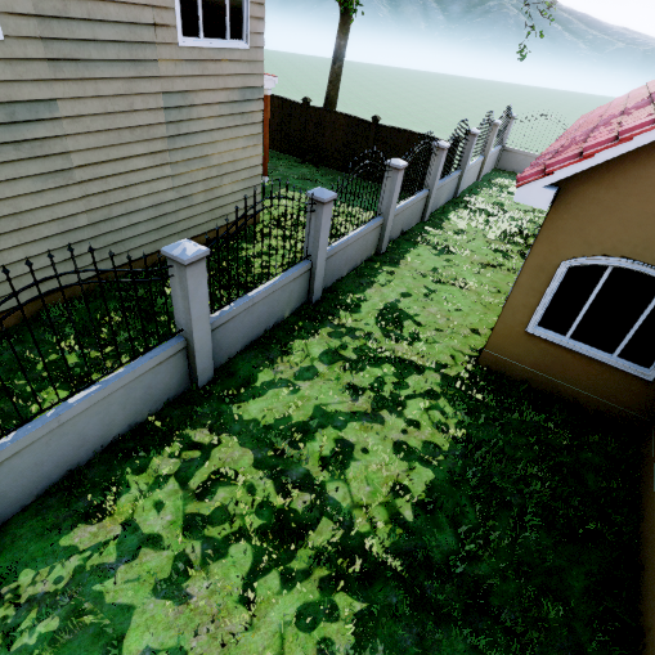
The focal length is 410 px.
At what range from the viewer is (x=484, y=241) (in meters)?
13.2

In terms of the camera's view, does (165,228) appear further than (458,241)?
No

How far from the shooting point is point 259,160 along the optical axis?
11113 millimetres

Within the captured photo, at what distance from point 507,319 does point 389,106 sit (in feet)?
106

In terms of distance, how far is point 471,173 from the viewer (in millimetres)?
17367

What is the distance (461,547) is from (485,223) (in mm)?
12056

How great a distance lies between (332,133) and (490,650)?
1667cm

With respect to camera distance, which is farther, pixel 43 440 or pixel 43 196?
pixel 43 196

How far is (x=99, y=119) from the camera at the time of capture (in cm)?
728

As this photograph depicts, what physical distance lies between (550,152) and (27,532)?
30.6ft

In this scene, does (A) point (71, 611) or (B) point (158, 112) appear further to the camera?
(B) point (158, 112)

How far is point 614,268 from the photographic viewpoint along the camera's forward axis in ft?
20.0

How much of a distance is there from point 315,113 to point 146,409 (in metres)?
14.5

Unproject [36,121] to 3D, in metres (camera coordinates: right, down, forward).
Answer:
(-4.40, -3.08, 6.51)

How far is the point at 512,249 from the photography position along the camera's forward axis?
1294 centimetres

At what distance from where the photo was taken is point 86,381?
6.45m

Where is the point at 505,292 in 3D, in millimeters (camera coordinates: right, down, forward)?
(4504, -840, 10459)

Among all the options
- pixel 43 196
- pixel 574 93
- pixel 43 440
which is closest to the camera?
pixel 43 440

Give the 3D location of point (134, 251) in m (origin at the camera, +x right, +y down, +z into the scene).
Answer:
(-4.07, -1.56, 8.86)

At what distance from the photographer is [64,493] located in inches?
194

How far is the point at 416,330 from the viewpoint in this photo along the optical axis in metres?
8.71

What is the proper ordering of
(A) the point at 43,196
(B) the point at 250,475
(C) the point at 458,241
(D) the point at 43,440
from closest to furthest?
(D) the point at 43,440 → (B) the point at 250,475 → (A) the point at 43,196 → (C) the point at 458,241

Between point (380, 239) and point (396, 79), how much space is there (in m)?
49.2
